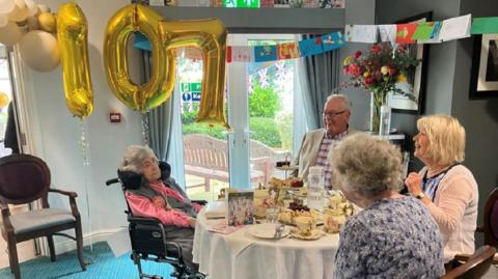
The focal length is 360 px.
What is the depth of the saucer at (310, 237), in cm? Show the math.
Edges: (289, 236), (324, 234)
Real span ≈ 16.9 cm
Span in the image = √((324 - 289)² + (236 - 234)²) = 35 px
Depth = focal length · real span / span in the image = 360 · 16.9 / 35 = 173.8 cm
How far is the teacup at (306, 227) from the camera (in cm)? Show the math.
Edges: (294, 224), (315, 224)
Real span ≈ 10.1 cm
Span in the image = 315 - 294 = 21 px
Depth = focal length · real span / span in the image = 360 · 10.1 / 21 = 173.1 cm
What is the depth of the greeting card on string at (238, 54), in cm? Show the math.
Edges: (226, 54), (252, 54)
Real span ≈ 25.5 cm
Span in the image = 252 - 226 = 26 px
Depth = focal length · real span / span in the image = 360 · 25.5 / 26 = 353.1 cm
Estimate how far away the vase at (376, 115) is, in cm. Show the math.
Edges: (376, 93), (375, 132)
Real span ≈ 36.2 cm
Span in the image = √((376 - 375)² + (132 - 93)²) = 39 px
Depth = focal length · real span / span in the image = 360 · 36.2 / 39 = 334.2 cm
